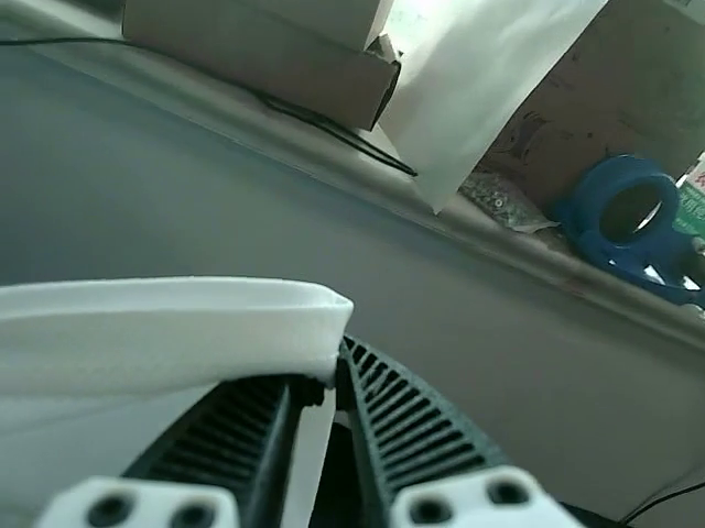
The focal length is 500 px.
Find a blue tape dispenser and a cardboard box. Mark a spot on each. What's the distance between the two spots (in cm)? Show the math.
Blue tape dispenser: at (603, 215), depth ≈ 46.3 cm
Cardboard box: at (234, 39), depth ≈ 35.5 cm
Offset in the image plane ≈ 33.6 cm
Depth offset = 46.3 - 35.5 = 10.8 cm
Distance = sqrt(offset in the image plane^2 + depth offset^2) = sqrt(33.6^2 + 10.8^2) = 35.3 cm
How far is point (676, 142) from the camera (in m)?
0.444
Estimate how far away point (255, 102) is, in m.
0.376
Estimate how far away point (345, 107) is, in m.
0.384
